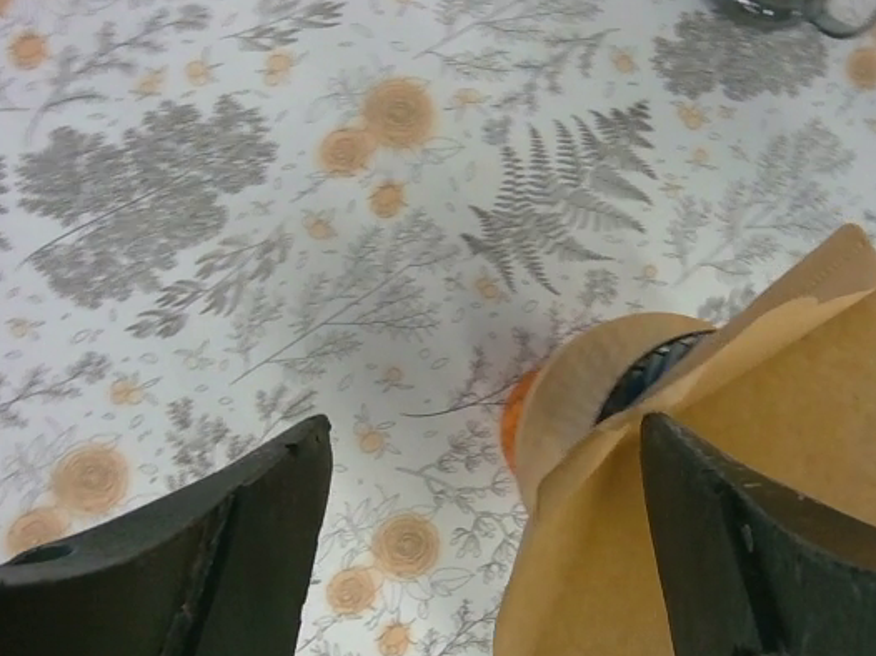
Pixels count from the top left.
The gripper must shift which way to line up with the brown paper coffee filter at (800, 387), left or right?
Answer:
Right.
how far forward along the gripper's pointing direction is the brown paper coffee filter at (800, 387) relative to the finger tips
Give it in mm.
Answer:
Approx. 18 mm.
